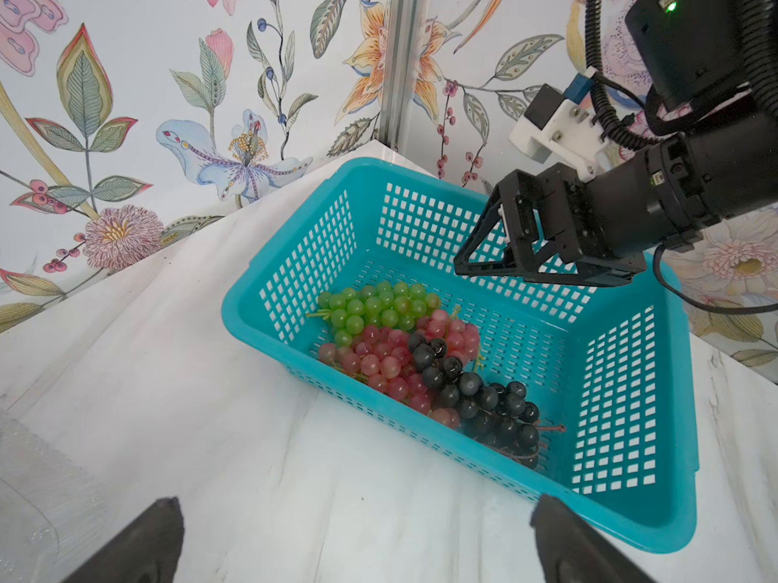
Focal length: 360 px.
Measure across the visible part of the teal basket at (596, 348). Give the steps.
True size ≈ 35.5 cm
Edges: (269, 241), (696, 433)
Size in the image = sqrt((696 - 269)^2 + (433 - 241)^2) = 468 px
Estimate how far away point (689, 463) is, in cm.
23.8
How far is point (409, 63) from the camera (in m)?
0.579
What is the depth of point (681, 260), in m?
0.459
